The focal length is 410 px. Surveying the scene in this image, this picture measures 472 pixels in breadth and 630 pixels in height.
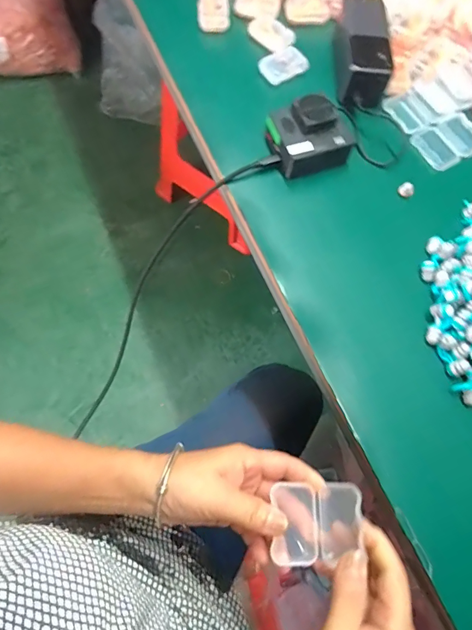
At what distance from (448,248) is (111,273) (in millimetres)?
967

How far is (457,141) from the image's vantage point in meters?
0.486

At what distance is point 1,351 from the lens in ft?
3.743

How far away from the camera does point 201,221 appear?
1.229 metres

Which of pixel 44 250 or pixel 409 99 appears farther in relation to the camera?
pixel 44 250

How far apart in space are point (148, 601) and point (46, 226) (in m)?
1.167

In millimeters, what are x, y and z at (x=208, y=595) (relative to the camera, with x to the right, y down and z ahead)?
(-25, 261, 382)

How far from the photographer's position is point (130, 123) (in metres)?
1.333

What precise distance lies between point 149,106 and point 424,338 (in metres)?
1.329

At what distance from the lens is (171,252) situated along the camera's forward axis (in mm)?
1248

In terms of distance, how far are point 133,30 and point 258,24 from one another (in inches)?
39.46

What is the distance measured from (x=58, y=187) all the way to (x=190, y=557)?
3.970ft

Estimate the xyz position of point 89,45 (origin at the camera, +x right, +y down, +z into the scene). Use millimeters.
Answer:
(-504, -927, 1412)

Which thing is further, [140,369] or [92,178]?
[92,178]

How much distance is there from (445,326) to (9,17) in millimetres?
1575

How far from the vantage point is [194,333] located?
45.68 inches

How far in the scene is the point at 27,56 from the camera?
1.345 m

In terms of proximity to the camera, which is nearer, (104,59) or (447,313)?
(447,313)

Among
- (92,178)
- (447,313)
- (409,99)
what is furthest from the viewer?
(92,178)

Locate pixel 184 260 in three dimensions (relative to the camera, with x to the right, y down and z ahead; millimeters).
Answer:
(-155, -164, 1228)

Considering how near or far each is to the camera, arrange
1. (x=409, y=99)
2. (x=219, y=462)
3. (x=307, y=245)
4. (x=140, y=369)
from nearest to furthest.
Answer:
(x=219, y=462), (x=307, y=245), (x=409, y=99), (x=140, y=369)

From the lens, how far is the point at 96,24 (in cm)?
139.9

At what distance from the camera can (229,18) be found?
525 mm
